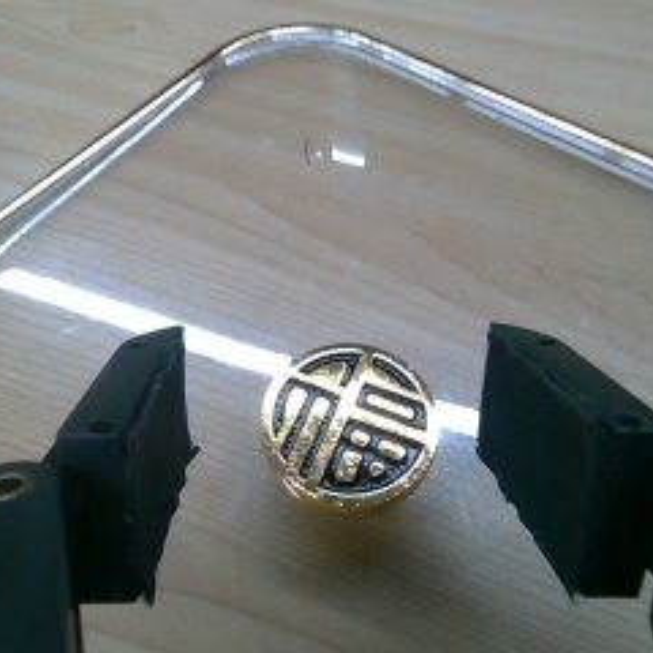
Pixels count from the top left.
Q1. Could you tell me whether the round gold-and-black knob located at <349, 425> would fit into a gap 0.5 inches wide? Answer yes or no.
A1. No

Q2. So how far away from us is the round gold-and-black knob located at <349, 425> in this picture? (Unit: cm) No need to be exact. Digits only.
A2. 11

